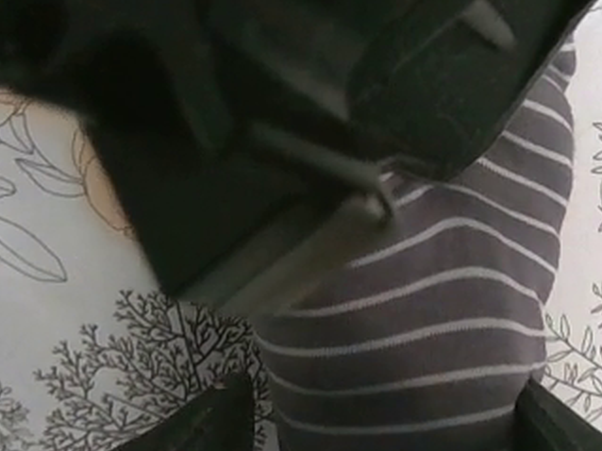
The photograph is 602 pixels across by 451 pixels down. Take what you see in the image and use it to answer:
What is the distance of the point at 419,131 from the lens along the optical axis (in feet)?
0.315

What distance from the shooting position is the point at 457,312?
11.3 cm

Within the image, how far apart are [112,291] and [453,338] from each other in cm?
7.9

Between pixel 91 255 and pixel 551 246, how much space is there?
0.304 feet

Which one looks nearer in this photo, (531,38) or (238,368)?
(531,38)

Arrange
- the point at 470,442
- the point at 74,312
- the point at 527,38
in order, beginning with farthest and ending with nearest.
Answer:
the point at 74,312 > the point at 470,442 > the point at 527,38

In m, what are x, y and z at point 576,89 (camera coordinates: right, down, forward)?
(0.058, -0.029, 0.154)

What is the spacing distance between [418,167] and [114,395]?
9.4 centimetres

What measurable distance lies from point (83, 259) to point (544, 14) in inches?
4.19

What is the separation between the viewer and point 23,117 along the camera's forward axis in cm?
15.4

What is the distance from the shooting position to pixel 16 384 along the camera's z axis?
164mm

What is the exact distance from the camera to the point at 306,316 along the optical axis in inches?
4.37

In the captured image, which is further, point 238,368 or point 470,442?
point 238,368

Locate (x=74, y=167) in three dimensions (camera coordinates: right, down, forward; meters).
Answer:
(-0.045, -0.011, 0.156)

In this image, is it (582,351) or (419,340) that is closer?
(419,340)

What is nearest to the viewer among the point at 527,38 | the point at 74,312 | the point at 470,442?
the point at 527,38

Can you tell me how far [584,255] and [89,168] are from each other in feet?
0.351

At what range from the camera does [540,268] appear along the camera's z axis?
12.5 cm

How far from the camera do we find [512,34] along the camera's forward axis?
90 mm

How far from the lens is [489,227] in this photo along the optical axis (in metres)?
0.117

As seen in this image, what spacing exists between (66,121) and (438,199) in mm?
80

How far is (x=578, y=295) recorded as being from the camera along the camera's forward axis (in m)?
0.162

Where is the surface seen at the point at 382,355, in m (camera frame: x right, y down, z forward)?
(0.012, 0.020, 0.110)
